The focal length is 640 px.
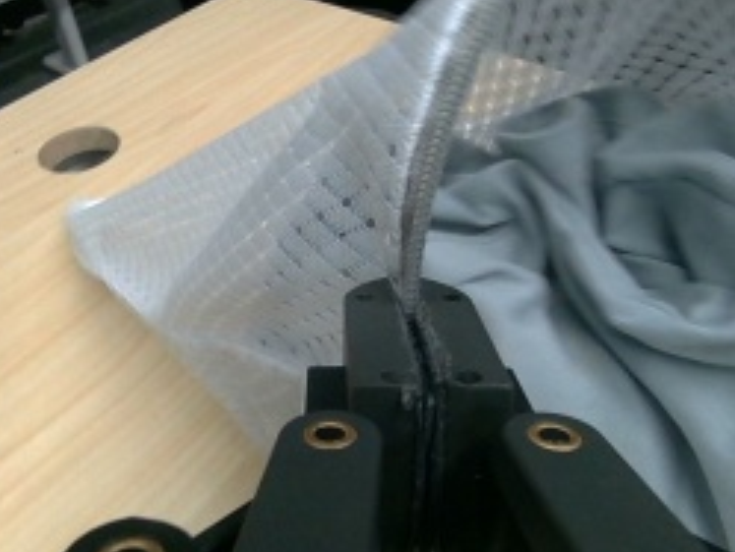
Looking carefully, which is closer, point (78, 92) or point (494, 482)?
point (494, 482)

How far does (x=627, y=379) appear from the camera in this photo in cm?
21.1

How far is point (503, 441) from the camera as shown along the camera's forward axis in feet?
0.238

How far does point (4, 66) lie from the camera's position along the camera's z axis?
171.4cm

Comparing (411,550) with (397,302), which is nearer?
(411,550)

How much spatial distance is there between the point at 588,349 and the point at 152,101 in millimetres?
336

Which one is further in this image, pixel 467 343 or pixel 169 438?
pixel 169 438

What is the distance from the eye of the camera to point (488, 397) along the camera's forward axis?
0.081 meters

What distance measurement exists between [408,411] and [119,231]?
252 millimetres

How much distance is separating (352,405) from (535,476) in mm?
26

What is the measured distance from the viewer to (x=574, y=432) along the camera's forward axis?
7.4 cm

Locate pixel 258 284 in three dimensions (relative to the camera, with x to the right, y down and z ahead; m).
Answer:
(-0.032, 0.003, 0.183)

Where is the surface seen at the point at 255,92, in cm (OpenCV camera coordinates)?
(-7.6, -12.4, 43.4)

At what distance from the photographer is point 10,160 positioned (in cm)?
38.4

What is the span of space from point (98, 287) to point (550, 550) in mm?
292

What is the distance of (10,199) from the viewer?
14.05 inches

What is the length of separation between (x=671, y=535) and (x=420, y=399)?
0.034 meters

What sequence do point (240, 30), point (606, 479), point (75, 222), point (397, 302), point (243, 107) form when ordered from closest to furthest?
point (606, 479)
point (397, 302)
point (75, 222)
point (243, 107)
point (240, 30)

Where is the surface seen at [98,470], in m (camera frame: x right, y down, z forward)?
(-0.105, 0.076, 0.243)

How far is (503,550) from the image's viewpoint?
77mm

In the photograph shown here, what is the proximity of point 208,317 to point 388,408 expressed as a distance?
139 millimetres

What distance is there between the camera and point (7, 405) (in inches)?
10.36

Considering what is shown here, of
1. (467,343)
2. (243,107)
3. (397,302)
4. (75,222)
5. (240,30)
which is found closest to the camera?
(467,343)
